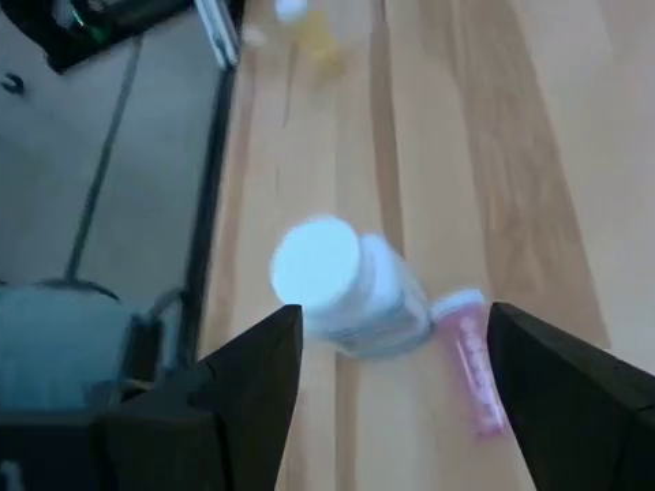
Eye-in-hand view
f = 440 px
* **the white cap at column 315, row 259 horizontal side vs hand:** left
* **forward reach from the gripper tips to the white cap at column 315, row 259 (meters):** 0.063
